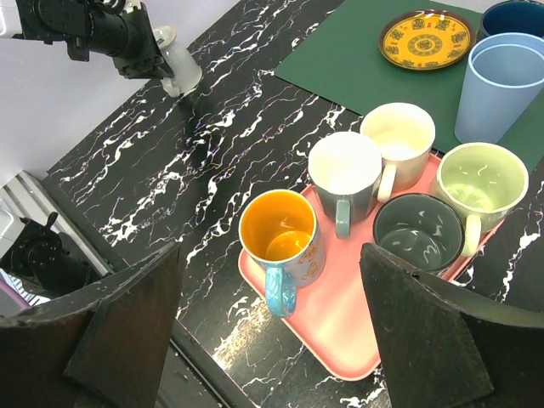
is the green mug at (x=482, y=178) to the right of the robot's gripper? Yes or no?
Yes
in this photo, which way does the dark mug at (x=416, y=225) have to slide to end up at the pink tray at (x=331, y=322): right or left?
Left
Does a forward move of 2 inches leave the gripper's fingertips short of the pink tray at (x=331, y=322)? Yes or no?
Yes
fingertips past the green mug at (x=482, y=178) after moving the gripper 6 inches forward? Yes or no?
No
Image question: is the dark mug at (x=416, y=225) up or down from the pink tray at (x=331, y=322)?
Up
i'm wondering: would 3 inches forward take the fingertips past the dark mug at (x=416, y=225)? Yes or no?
No
